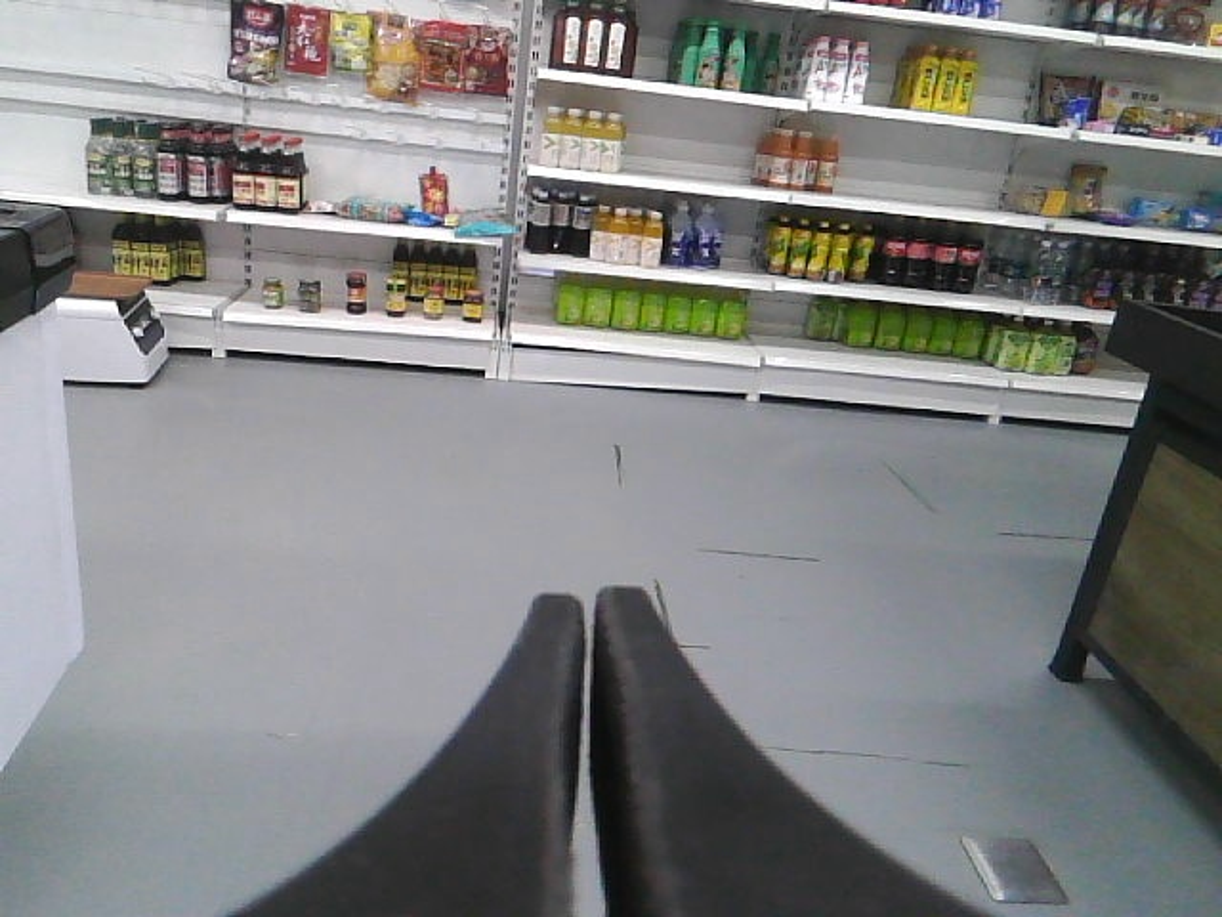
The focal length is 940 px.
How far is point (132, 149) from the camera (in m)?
3.039
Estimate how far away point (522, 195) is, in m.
3.330
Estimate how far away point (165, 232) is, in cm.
323.9
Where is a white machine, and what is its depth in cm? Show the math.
Pixel: (111, 333)
Opposite edges: (112, 276), (112, 383)
Size in the image = 383 - 276 = 107 px
Physical size ≈ 33.3 cm
Depth = focal length · physical size / size in the image = 940 · 33.3 / 107 = 292.5 cm
